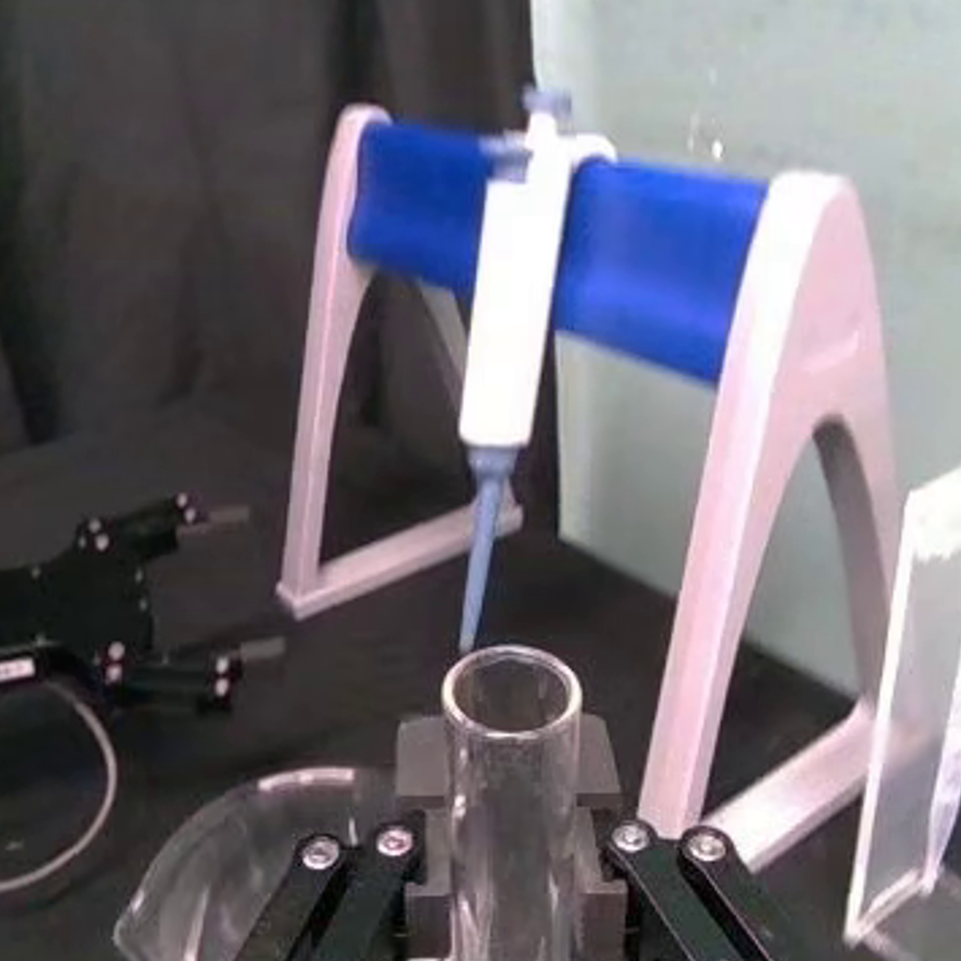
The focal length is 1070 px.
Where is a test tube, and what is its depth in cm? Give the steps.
Location: (510, 699)
Edge pixels: (450, 806), (575, 806)
Size in pixels = 575 - 450 = 125 px
Physical size ≈ 1.6 cm
Depth = focal length * physical size / size in pixels = 1070 * 1.6 / 125 = 13.7 cm
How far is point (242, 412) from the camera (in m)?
0.88
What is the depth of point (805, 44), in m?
0.75
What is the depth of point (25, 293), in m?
0.82
